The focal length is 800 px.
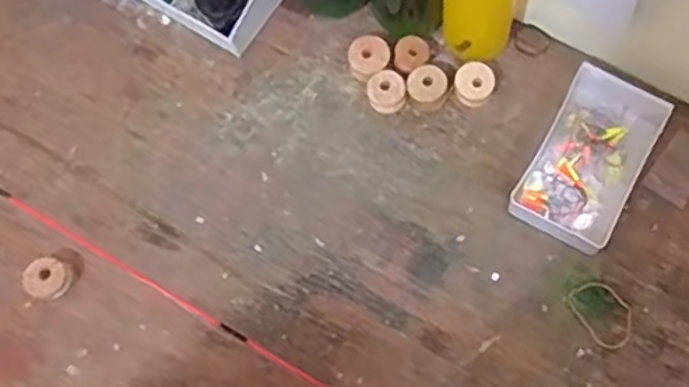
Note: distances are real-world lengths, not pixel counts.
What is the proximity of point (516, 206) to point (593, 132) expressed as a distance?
0.295 feet

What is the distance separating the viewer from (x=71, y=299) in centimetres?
66.9

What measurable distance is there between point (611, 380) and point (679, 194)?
0.539 feet

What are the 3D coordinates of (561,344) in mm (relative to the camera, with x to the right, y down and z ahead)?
(172, 120, 617)

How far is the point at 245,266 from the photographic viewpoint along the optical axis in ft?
2.161

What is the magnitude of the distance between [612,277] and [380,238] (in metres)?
0.191

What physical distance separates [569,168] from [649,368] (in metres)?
0.171

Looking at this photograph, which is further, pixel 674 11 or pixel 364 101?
pixel 364 101

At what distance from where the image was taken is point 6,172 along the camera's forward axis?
699mm

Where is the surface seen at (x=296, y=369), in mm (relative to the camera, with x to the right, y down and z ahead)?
(-36, 138, 634)

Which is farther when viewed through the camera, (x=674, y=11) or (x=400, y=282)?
(x=400, y=282)

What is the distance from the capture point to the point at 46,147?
709 millimetres

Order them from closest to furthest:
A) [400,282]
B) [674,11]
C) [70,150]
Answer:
[674,11]
[400,282]
[70,150]

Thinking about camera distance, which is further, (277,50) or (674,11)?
(277,50)

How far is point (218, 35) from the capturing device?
701mm

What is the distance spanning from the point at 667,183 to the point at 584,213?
7.7 centimetres

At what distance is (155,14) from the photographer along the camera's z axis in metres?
0.726

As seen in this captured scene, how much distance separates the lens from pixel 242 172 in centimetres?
67.8

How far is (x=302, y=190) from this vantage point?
2.196ft

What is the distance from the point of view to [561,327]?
0.620 metres

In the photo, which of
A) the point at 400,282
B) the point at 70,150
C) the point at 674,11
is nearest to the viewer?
the point at 674,11

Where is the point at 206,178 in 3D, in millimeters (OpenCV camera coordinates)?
(-113, -13, 680)

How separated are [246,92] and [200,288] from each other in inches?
6.71
